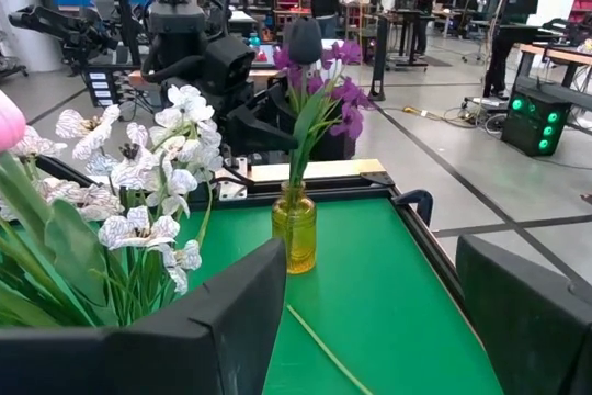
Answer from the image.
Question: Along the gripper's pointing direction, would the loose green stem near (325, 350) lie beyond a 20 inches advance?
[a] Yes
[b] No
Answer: [b] No

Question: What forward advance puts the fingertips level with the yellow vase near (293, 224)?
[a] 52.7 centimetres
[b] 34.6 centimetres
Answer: [b] 34.6 centimetres

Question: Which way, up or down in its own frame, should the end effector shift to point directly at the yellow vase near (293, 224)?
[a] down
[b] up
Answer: [a] down

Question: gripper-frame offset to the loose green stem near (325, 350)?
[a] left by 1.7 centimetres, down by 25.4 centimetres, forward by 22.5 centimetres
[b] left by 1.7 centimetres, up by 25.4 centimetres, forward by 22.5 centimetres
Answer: [a] left by 1.7 centimetres, down by 25.4 centimetres, forward by 22.5 centimetres

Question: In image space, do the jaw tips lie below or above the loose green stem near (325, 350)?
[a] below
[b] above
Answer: [b] above

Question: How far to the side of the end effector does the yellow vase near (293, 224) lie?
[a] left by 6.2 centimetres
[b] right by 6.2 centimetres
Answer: [a] left by 6.2 centimetres

